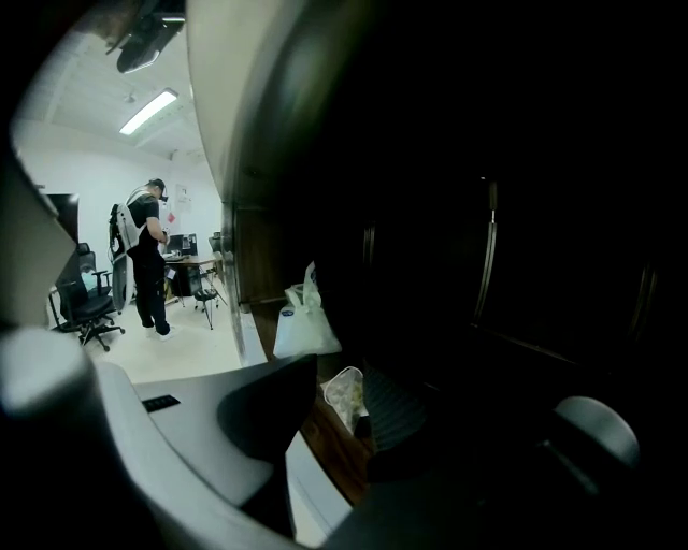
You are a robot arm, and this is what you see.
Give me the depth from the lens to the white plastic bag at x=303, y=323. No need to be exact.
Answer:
7 inches, roughly.
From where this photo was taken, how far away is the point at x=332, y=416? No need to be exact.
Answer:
Roughly 5 inches from the viewpoint.
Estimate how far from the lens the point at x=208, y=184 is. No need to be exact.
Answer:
Roughly 107 inches.
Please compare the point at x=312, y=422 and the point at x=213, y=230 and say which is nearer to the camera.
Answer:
The point at x=312, y=422 is closer.
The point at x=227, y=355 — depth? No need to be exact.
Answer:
Around 45 inches.
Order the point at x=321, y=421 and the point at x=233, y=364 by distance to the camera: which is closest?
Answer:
Closer: the point at x=321, y=421
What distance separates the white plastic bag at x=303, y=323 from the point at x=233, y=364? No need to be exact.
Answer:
Estimated: 54 inches.
